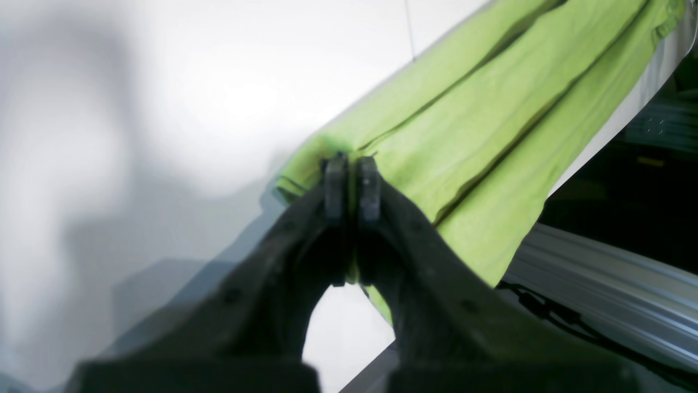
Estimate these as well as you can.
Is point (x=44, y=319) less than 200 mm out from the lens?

Yes.

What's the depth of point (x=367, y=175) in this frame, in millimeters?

Point (x=367, y=175) sits about 91 mm away.

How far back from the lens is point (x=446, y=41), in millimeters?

That's 146 mm.

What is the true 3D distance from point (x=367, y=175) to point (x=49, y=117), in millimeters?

Best guess: 91 mm.

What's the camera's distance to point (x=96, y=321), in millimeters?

About 101 mm from the camera.

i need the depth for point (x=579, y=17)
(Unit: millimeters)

Its depth is about 195 mm.

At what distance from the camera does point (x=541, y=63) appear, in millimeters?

It's roughly 182 mm from the lens.

